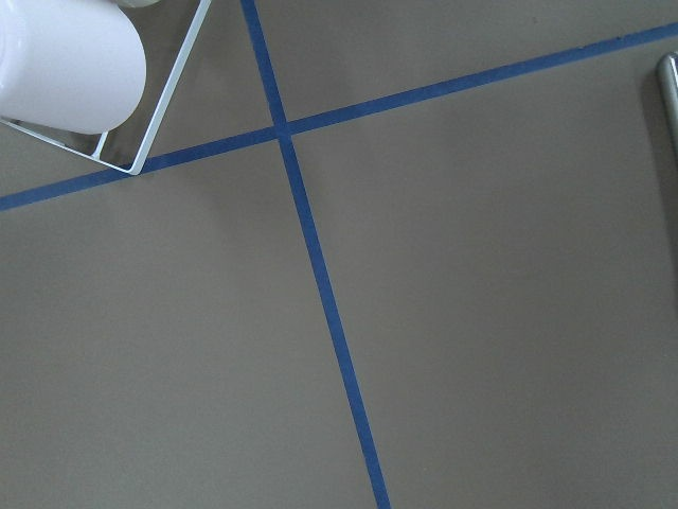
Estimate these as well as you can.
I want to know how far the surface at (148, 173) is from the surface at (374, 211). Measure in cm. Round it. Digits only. 17
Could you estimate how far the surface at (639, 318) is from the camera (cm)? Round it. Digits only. 38
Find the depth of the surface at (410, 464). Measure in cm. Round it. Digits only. 37
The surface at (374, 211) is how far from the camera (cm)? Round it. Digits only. 37
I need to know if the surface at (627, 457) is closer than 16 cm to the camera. No
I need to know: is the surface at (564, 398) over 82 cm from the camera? No
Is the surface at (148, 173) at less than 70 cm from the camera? Yes
